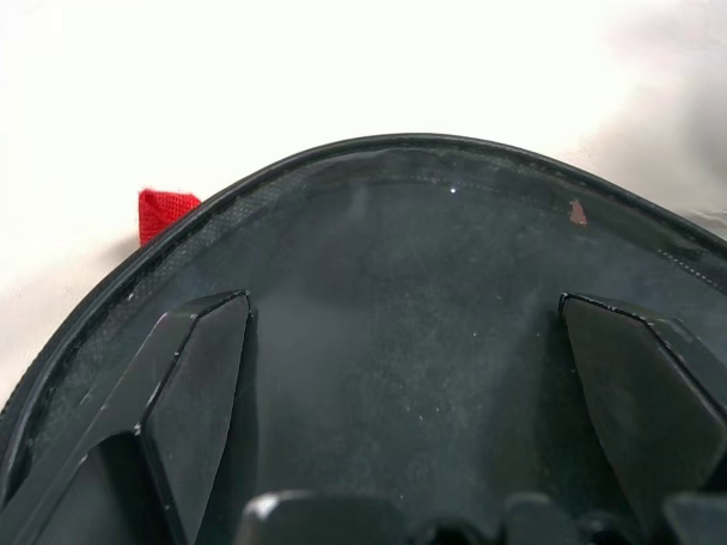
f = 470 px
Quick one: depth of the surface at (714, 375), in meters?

Estimated at 0.063 m.

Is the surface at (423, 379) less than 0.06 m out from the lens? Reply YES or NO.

NO.

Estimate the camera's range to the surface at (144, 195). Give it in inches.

The camera is 5.4 in from the surface at (144, 195).

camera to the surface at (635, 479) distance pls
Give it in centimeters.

That's 7.3 cm.

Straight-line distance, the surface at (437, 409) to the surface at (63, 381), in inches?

Around 2.8 in, point to point.

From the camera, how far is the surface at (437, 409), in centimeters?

9.6 cm.

